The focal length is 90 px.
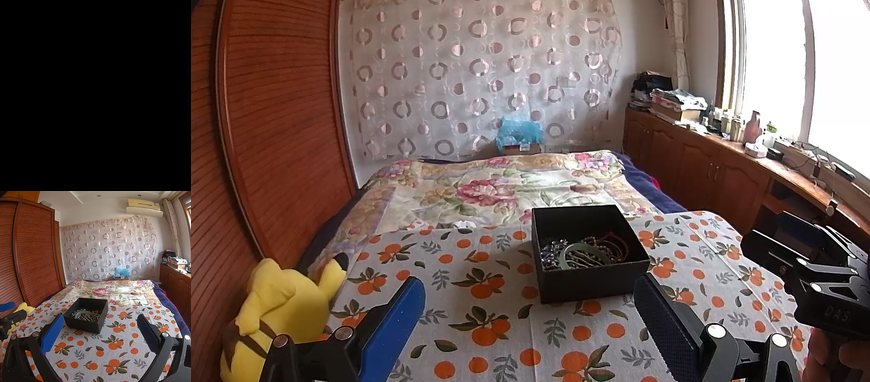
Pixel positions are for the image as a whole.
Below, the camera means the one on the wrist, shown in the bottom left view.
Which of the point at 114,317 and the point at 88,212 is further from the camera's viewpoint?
the point at 88,212

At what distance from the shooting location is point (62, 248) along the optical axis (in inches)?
85.12

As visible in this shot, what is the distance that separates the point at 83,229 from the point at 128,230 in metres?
1.052

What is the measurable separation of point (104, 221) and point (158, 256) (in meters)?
1.514

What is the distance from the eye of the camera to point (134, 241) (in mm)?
1711

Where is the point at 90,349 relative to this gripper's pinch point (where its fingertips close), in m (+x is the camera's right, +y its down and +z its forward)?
(-0.026, 0.134, 0.079)

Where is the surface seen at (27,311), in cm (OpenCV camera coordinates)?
(-55.1, 19.4, 55.4)

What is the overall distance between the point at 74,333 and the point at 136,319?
224 mm

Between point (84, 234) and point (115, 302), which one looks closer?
point (115, 302)

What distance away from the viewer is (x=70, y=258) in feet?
7.287

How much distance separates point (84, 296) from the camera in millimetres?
1152

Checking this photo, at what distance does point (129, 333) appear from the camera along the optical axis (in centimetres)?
24.1

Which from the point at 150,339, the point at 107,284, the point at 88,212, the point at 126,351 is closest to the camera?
the point at 150,339

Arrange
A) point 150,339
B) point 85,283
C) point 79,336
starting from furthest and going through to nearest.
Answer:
point 85,283 → point 79,336 → point 150,339

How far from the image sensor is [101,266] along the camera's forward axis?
2120 millimetres

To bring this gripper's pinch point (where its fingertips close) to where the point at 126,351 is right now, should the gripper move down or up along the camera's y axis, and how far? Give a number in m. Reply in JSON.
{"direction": "down", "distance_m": 0.131}

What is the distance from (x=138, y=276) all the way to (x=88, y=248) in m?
1.353

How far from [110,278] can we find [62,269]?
1303 mm

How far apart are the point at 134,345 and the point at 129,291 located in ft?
3.207

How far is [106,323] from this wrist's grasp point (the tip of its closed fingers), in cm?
19.8

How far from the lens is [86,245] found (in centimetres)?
200.6

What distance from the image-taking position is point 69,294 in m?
1.148

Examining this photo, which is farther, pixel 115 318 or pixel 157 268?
pixel 157 268

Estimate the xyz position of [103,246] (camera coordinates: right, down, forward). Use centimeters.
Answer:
(18.4, -91.4, 193.6)

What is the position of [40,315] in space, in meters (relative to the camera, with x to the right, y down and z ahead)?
(-0.278, 0.140, 0.374)

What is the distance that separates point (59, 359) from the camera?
17.5 cm

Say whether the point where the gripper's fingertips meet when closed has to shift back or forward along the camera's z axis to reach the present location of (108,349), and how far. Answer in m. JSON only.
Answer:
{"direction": "forward", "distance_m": 0.075}
